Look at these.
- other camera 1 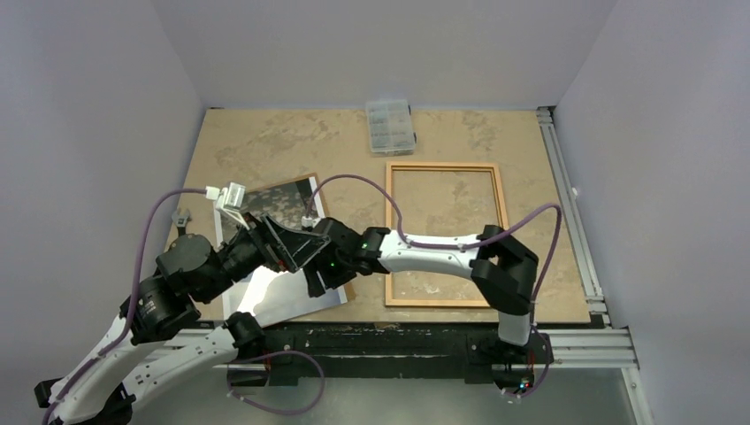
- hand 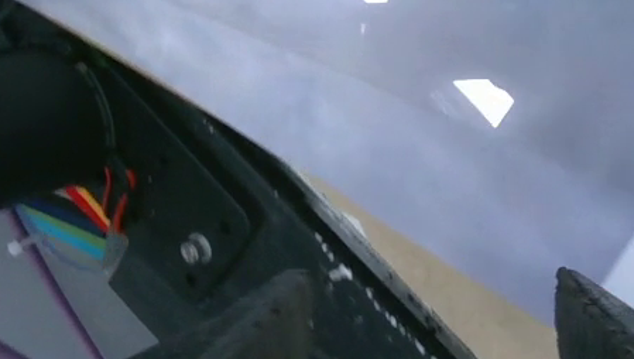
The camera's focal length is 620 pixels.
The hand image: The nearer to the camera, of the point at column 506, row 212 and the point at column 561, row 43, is the point at column 561, row 43.
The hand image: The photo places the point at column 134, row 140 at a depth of 28.6 centimeters.
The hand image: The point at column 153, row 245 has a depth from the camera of 30.7 centimeters.
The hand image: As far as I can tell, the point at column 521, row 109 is 17.6 centimeters from the camera.
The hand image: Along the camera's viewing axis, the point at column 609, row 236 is 17.2 centimeters out.
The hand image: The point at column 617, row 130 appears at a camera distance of 16.1 centimeters.
